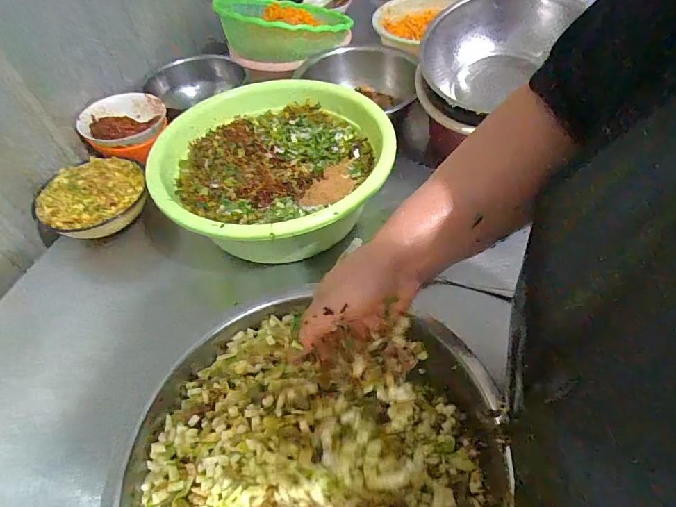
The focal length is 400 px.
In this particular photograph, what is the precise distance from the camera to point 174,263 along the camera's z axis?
631 millimetres

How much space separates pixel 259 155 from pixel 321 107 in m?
0.14

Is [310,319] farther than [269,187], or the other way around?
[269,187]

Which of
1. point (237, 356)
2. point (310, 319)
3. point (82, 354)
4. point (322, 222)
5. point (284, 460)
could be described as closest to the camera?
point (310, 319)

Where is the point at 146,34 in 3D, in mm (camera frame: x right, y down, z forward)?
(-440, -502, 924)

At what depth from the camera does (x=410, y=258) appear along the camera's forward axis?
0.30 m

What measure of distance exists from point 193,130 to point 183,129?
0.02m

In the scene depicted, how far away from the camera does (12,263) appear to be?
659 mm

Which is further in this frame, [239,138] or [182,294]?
[239,138]

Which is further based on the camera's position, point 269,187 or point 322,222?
point 269,187

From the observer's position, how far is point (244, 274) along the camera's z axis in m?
0.61

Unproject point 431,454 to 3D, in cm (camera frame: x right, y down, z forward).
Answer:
(9.1, 19.6, 39.3)

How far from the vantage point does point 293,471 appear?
327 millimetres

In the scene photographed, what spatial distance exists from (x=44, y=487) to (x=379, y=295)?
0.44 metres

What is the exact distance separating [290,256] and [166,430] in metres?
0.28

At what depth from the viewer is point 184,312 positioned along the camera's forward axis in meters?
0.58

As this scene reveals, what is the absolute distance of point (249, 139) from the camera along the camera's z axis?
0.70m

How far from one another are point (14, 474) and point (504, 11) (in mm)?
966

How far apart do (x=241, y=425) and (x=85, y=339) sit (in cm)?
35.3

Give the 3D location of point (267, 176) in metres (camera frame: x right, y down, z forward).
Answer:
(-0.115, -0.127, 0.660)

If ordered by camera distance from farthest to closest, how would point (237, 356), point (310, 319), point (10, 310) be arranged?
point (10, 310), point (237, 356), point (310, 319)

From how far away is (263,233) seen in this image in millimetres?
479

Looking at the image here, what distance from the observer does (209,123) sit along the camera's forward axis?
691 mm
